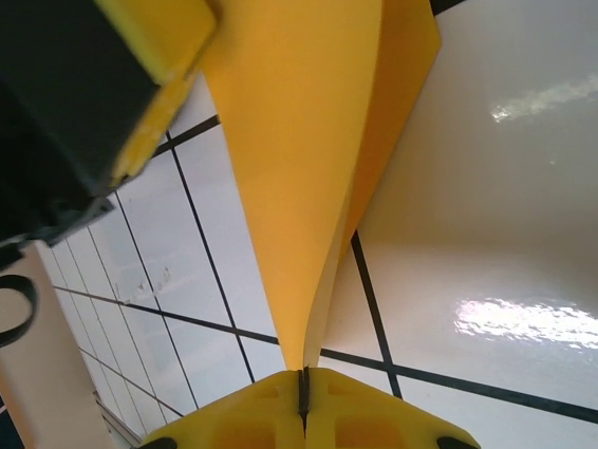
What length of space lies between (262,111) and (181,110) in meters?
0.060

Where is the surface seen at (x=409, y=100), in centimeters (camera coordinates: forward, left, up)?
(10.4, -2.7, 3.0)

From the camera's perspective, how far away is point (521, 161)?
0.091m

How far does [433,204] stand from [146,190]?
0.181m

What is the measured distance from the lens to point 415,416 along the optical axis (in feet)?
0.221

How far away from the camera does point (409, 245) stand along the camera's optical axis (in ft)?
0.391

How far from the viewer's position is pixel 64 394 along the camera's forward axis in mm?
633

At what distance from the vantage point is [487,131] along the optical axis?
9.4 cm

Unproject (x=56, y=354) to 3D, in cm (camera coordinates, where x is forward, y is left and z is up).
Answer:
(62.3, 37.1, -19.9)

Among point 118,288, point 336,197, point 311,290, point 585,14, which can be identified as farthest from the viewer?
point 118,288

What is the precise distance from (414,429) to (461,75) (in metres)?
0.074

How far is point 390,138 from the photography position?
0.364 feet

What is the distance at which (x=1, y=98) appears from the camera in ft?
0.348

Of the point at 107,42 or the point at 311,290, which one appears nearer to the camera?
the point at 107,42

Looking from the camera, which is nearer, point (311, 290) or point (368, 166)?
point (368, 166)

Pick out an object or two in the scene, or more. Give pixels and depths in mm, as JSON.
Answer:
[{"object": "paper", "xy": [296, 182], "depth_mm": 140}]

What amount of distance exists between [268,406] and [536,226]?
0.069 meters

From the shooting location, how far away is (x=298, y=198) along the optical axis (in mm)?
142
